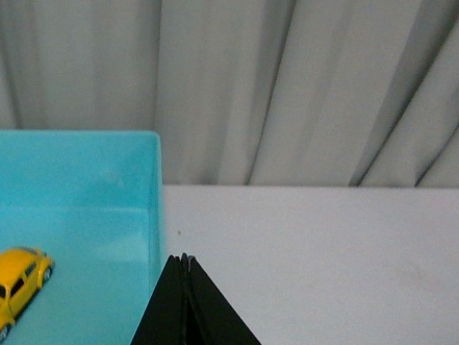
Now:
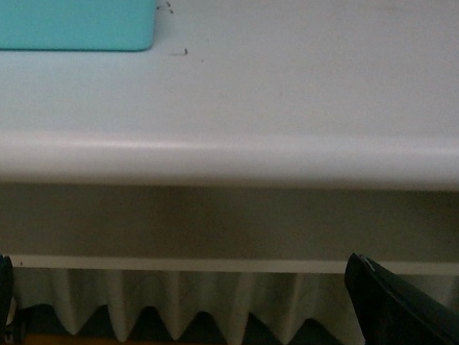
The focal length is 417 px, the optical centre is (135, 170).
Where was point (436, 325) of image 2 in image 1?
on the gripper
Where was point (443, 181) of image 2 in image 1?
out of view
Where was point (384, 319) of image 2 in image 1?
on the gripper
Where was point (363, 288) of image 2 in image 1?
on the gripper
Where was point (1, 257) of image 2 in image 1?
on the gripper
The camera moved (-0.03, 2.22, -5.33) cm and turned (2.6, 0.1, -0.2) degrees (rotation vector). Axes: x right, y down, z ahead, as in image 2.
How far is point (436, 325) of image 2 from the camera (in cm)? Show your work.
In image 1: it moves with the camera, so can't triangulate
Estimated depth ≈ 7.3 cm
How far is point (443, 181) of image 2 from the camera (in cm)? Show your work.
In image 1: out of view, so can't triangulate
Estimated depth ≈ 22.1 cm
